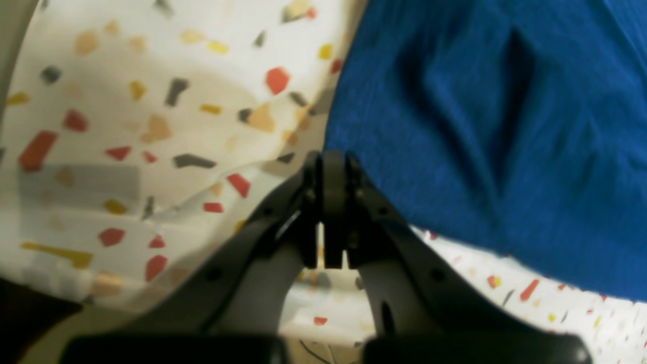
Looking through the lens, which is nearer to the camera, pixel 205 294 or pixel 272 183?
pixel 205 294

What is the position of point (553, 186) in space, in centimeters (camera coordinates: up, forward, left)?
(-0.1, 19.1, -15.8)

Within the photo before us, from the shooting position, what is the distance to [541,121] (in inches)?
7.00

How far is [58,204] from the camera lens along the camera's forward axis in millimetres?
124

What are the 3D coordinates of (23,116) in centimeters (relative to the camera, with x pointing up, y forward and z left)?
(2.9, 11.4, 12.9)

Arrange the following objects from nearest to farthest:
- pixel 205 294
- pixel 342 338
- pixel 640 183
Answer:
pixel 205 294 → pixel 342 338 → pixel 640 183

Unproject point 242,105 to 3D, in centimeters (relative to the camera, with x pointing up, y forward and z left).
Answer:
(4.1, 14.2, 4.4)

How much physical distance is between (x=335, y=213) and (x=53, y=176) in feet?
0.427

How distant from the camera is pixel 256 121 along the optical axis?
0.145 meters

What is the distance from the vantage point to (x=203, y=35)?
0.132 meters

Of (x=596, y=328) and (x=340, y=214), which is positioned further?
(x=596, y=328)

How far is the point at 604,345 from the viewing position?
229 millimetres

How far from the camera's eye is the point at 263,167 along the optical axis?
5.89 inches

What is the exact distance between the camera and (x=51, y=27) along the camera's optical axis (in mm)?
112

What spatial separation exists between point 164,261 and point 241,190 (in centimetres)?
5.0

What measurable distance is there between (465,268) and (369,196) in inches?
5.23

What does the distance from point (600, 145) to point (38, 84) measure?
12.77 inches

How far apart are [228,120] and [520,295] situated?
0.233 m

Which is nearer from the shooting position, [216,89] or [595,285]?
[216,89]

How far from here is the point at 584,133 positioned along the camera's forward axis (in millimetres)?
186

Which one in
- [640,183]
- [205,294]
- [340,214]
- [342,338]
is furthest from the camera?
[640,183]

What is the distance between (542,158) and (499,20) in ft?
0.307

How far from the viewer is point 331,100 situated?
0.152 meters
